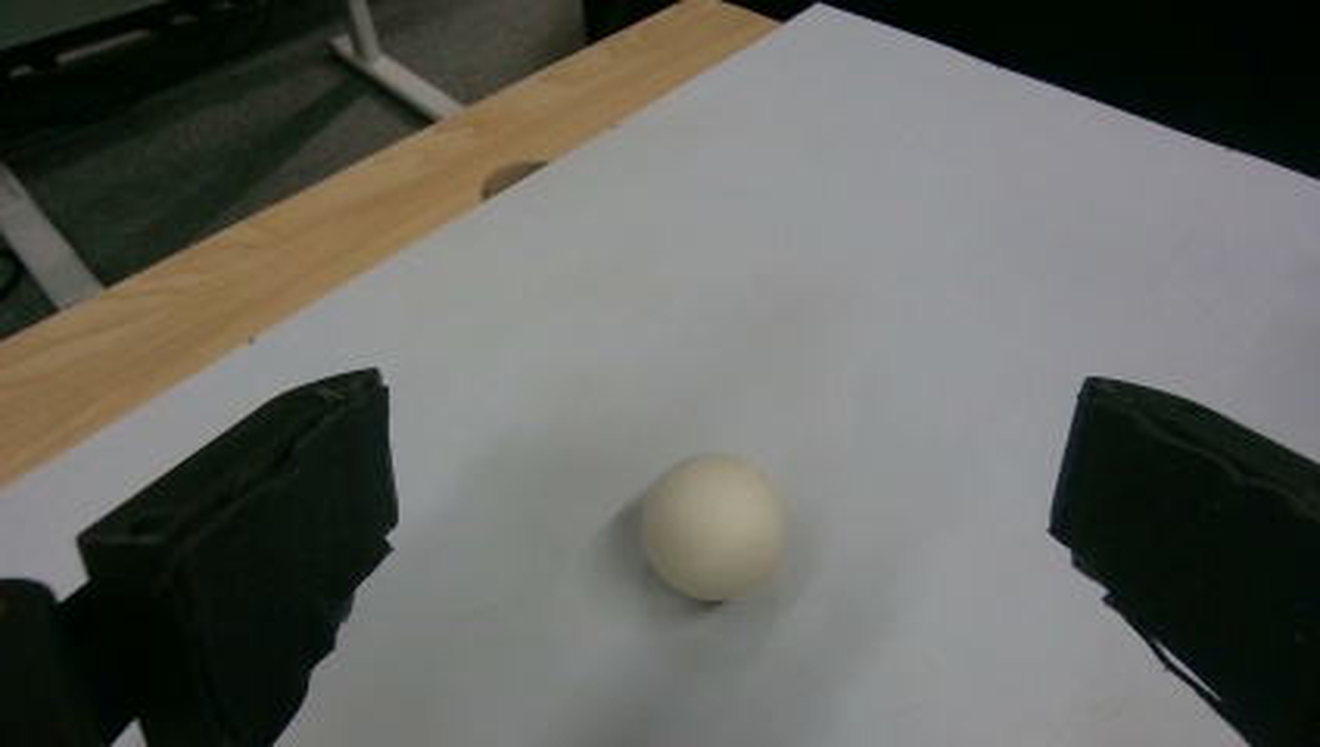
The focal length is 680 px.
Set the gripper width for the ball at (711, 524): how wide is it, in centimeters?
3.8 centimeters.
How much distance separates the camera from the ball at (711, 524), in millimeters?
171 millimeters.
